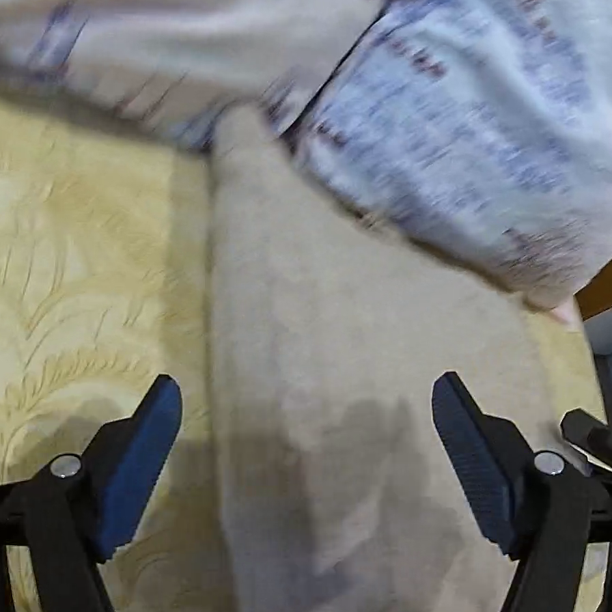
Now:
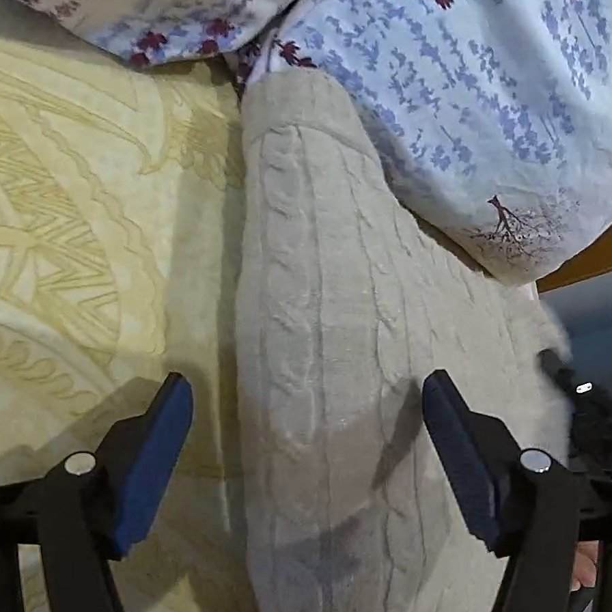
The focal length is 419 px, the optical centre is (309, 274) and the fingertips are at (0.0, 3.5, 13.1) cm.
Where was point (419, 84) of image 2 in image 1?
[429, 143]
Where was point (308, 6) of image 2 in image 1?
[331, 93]
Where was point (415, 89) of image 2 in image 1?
[427, 148]
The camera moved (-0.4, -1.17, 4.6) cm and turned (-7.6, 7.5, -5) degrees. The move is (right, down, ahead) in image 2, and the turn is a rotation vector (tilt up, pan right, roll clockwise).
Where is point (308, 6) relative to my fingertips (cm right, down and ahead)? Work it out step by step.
Same point in image 1: (331, 93)
Lens distortion: too large to triangulate
Depth ≈ 15.6 cm
Right of the camera ≈ 0.0 cm
Down from the camera ≈ -11.7 cm
Offset = (right, down, depth) - fingertips = (0.0, -11.7, 15.6) - (0.0, 3.5, 13.1) = (0.0, -15.2, 2.5) cm
Between the fingers? no
